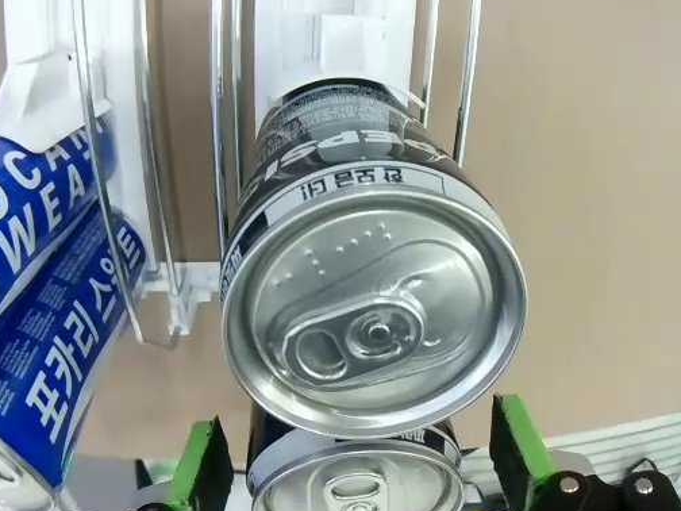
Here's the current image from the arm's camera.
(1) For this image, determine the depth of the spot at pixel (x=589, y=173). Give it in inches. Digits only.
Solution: 9.1
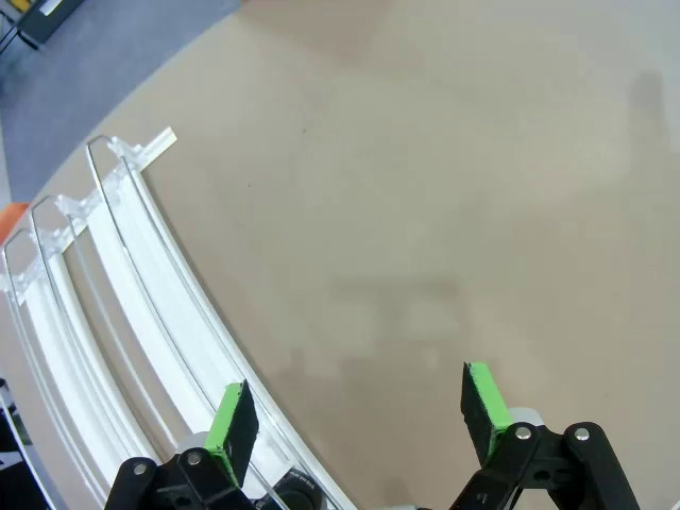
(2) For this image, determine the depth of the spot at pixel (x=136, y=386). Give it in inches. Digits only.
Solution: 10.2
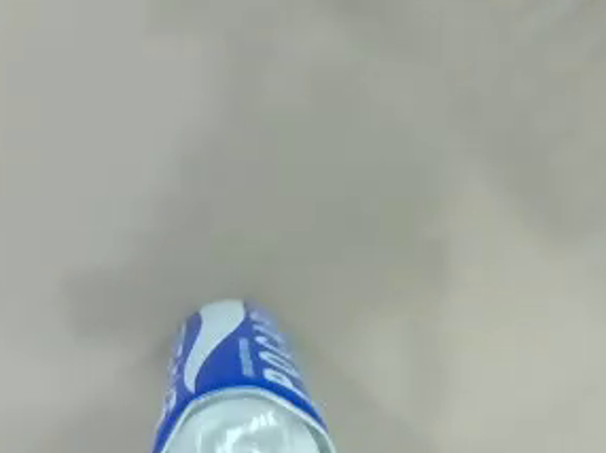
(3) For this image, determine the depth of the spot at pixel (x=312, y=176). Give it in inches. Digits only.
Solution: 12.8
